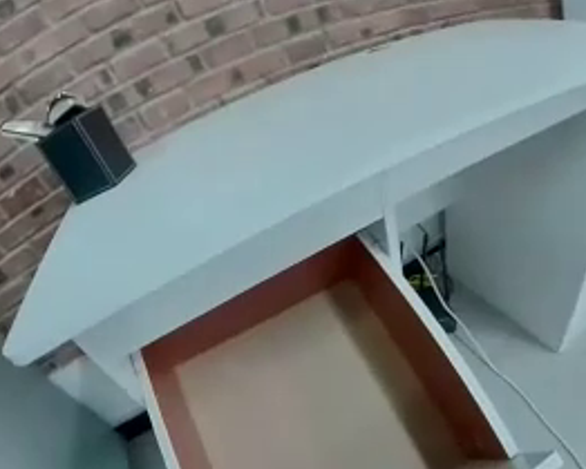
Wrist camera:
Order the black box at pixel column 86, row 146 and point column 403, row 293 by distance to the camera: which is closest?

Point column 403, row 293.

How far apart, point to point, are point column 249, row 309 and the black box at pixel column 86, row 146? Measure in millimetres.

330 millimetres.

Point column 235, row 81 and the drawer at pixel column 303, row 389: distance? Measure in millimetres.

671 millimetres.

